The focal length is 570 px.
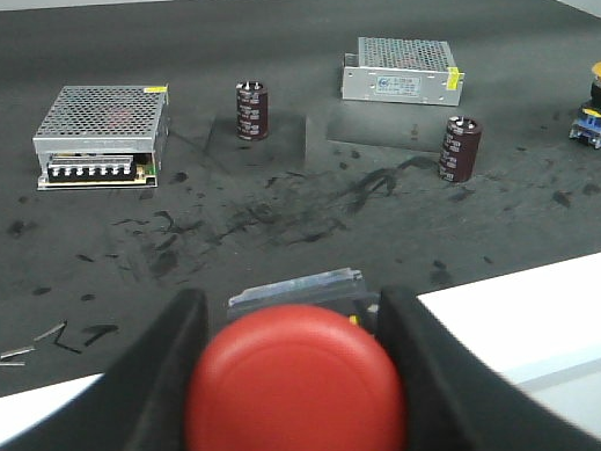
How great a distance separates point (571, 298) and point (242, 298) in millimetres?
205

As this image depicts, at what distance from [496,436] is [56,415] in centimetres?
5.4

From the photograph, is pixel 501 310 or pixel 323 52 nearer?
pixel 501 310

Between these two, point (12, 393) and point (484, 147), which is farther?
point (484, 147)

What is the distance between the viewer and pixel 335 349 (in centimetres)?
9.5

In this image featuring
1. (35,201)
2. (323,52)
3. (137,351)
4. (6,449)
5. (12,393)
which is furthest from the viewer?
(323,52)

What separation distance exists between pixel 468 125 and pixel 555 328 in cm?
19.8

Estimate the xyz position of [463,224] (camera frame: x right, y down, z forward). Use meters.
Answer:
(0.129, -0.001, 0.457)

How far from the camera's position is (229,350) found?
0.312 ft

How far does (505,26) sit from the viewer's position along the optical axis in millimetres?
858

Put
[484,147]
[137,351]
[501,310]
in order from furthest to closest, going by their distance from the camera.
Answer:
[484,147] > [501,310] > [137,351]

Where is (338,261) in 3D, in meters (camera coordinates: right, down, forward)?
(0.028, 0.026, 0.417)

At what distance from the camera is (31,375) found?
0.332 metres

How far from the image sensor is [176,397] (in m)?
0.088

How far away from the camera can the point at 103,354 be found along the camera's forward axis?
13.58 inches

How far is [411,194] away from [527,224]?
0.094 m

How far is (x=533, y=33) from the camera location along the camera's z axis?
83.7 centimetres

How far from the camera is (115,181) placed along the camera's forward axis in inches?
18.77

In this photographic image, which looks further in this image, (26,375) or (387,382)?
(26,375)

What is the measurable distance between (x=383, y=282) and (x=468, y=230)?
3.75 inches

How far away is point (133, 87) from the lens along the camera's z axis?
0.550m

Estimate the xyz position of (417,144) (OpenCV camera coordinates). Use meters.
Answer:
(0.115, -0.079, 0.557)

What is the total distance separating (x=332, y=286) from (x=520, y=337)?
0.111 m
